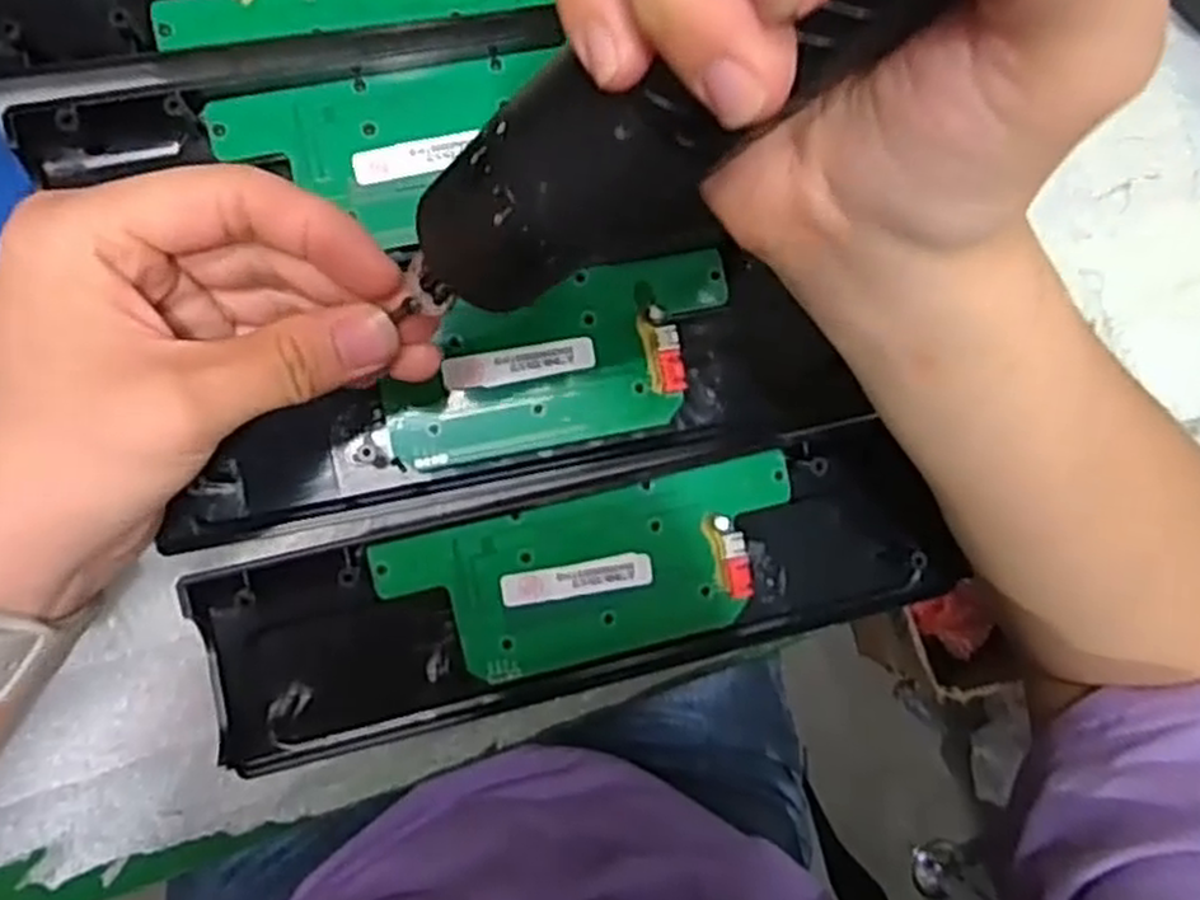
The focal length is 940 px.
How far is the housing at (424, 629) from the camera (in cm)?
30.7
